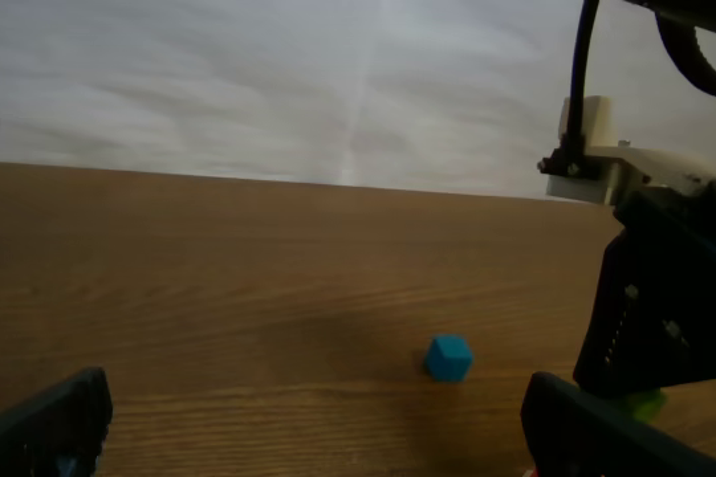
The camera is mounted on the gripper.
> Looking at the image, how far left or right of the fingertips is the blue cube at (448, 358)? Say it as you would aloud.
Four inches right
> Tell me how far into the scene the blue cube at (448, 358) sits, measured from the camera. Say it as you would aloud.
Fourteen inches
